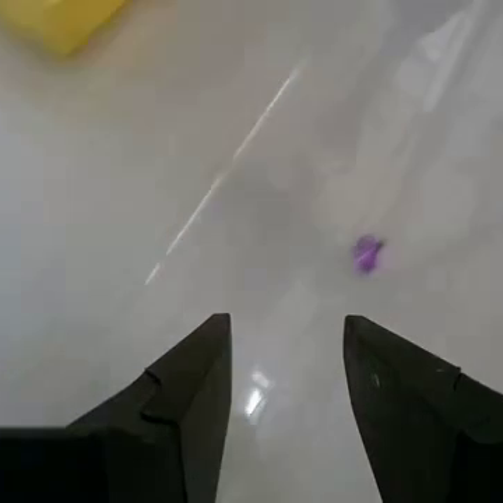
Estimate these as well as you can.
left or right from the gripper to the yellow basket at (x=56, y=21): left
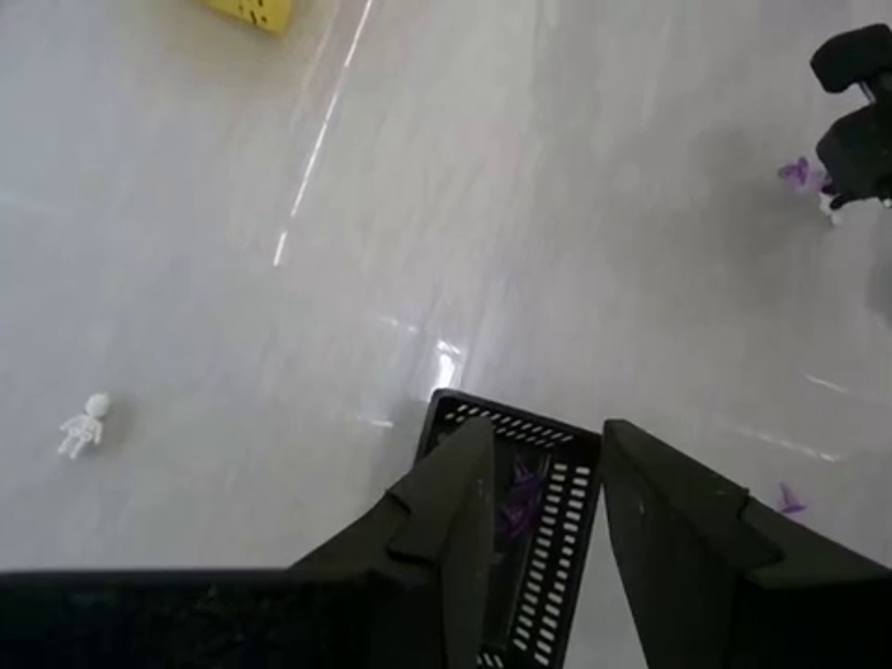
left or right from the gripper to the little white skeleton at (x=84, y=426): left
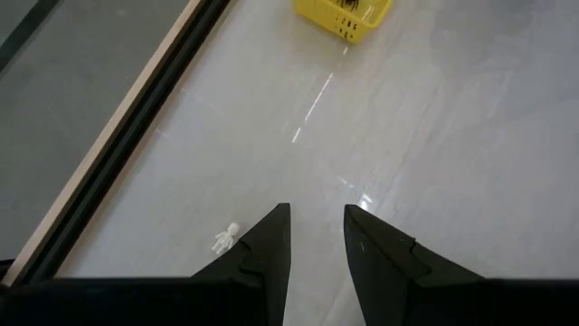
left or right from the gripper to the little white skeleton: left
